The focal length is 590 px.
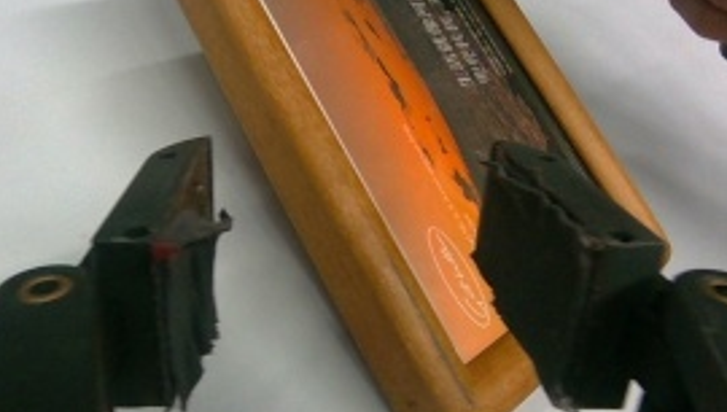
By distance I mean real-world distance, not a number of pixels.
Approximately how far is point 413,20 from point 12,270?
0.466ft

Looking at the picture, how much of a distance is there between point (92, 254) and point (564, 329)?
0.062 metres

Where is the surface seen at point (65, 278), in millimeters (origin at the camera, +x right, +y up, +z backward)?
(-36, -9, -67)

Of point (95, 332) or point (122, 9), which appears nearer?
point (95, 332)

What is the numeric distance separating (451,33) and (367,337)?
0.356ft

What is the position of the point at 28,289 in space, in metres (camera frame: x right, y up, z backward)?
(-0.040, -0.010, -0.065)

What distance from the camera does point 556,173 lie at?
94mm

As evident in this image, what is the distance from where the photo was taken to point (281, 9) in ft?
0.542

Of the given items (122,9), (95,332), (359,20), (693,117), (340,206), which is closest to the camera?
(95,332)

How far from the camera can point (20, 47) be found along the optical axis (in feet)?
0.589

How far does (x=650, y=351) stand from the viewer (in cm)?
7.9

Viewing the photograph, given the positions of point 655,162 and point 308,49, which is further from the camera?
point 655,162

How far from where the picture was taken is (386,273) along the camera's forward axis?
14.7 cm

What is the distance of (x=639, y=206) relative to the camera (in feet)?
0.673

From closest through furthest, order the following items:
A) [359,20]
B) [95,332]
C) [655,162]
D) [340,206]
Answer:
1. [95,332]
2. [340,206]
3. [359,20]
4. [655,162]

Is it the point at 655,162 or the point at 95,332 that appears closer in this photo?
the point at 95,332

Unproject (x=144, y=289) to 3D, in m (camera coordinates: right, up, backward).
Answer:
(-0.027, -0.010, -0.070)

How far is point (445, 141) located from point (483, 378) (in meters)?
0.069

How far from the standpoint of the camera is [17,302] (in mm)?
63

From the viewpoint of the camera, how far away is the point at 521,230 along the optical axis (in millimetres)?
92

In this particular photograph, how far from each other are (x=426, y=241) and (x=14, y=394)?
0.121 m

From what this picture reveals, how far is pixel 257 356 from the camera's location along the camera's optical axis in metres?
0.153

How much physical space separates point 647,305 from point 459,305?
83mm
